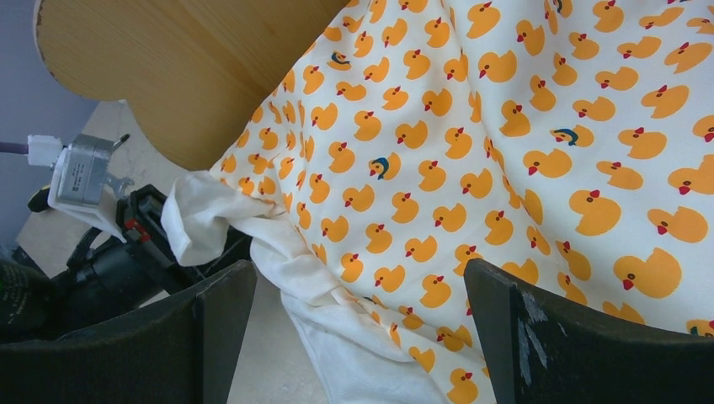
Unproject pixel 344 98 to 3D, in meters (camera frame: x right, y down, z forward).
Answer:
(-0.011, -0.060, 0.202)

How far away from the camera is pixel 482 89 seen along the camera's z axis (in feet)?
0.495

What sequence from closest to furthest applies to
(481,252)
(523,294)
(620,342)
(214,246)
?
(620,342), (523,294), (481,252), (214,246)

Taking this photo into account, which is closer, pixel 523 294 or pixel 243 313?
pixel 523 294

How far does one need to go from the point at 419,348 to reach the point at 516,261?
0.232ft

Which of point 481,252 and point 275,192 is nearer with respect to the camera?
point 481,252

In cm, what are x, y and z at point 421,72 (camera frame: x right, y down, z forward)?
(3.1, -7.3, 19.8)

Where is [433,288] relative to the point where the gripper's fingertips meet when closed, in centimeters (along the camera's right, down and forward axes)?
(3.6, 1.3, 2.9)

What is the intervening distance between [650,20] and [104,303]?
0.381m

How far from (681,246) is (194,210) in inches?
10.35

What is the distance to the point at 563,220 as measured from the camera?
129mm

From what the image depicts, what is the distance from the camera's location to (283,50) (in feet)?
0.915

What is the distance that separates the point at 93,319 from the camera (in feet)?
0.906

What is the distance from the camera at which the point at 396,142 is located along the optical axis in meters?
0.195

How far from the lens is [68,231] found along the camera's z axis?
1.818 feet

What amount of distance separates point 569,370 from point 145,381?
8.7 cm

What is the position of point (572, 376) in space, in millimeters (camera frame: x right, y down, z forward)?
(42, 34, 73)

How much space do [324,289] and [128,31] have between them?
191mm

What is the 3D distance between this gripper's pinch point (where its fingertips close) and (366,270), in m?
0.049

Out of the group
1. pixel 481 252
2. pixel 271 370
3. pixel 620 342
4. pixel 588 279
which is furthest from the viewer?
pixel 271 370

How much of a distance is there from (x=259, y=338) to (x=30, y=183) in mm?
541

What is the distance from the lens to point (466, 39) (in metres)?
0.160

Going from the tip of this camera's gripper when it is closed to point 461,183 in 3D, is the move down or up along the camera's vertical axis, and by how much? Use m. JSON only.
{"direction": "up", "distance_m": 0.039}

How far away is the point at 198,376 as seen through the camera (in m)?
0.097

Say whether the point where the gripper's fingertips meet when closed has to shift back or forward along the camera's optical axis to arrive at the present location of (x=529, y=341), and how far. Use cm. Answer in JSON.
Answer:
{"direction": "back", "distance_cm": 5.5}

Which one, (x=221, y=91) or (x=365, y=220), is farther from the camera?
(x=221, y=91)

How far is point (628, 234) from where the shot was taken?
0.391 feet
